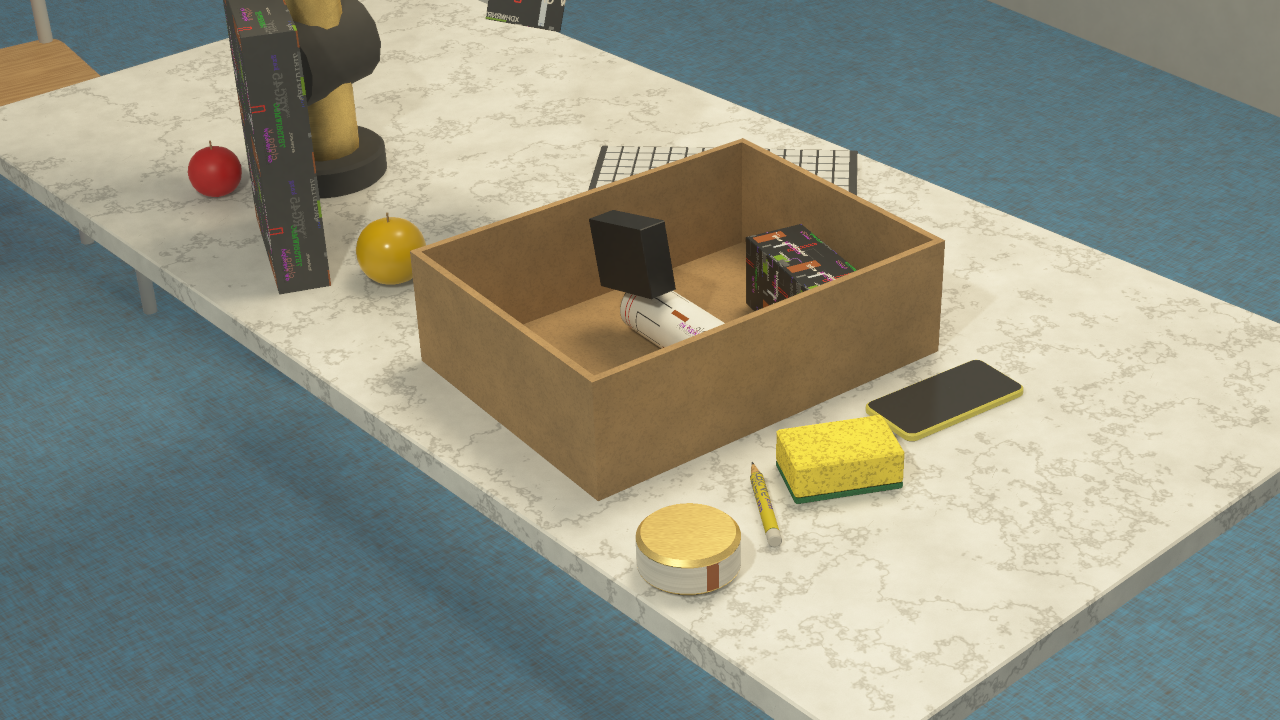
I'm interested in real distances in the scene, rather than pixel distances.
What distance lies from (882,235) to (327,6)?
68.8 centimetres

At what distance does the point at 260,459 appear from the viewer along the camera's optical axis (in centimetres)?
323.9

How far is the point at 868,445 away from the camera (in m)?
1.57

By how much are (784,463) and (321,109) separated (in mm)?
785

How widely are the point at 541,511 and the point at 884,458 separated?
295 mm

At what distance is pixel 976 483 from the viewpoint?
158.2cm

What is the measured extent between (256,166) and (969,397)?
76.2 centimetres

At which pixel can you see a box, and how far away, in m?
(632, 254), 1.735 m

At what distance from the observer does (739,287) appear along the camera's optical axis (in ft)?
6.19

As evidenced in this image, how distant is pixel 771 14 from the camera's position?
504.1cm

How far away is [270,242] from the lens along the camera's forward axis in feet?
6.21

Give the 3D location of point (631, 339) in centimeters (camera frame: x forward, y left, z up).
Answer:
(180.3, 0.8, 2.0)

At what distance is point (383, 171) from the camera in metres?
2.14

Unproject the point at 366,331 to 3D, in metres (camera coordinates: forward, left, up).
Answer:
(1.838, 0.273, 0.028)

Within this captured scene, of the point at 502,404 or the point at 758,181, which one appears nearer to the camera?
the point at 502,404

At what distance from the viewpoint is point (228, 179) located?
2.09 meters

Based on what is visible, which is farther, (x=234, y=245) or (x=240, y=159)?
(x=240, y=159)

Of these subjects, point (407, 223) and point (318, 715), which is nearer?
point (407, 223)
